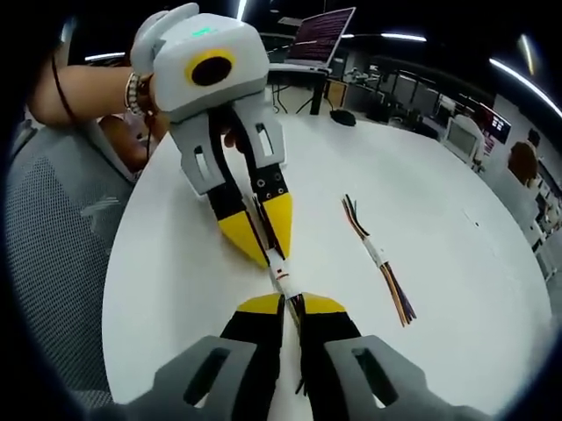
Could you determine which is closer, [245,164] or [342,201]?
[342,201]

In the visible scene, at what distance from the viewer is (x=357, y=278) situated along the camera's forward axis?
0.497ft

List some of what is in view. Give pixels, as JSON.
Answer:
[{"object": "beaded bracelet", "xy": [133, 93]}, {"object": "laptop", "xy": [324, 35]}]

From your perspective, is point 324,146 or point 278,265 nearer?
point 278,265

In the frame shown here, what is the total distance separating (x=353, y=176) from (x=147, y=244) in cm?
28.8

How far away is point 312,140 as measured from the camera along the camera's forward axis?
353 millimetres

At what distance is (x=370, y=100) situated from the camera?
12.066 ft

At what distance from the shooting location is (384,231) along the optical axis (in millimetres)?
195

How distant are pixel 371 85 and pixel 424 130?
1.984 metres

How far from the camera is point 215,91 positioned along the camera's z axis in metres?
0.092

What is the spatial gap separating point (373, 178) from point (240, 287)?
0.256 m

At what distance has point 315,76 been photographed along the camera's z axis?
1.363 feet

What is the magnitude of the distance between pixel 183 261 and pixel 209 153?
9.7 centimetres

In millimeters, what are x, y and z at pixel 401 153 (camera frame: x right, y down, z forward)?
(300, -158, 403)

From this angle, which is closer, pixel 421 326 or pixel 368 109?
pixel 421 326

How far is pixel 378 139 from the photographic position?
444 mm

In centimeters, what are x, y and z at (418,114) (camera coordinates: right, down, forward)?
(326.7, -246.8, 328.2)

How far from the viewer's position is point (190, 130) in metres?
0.113
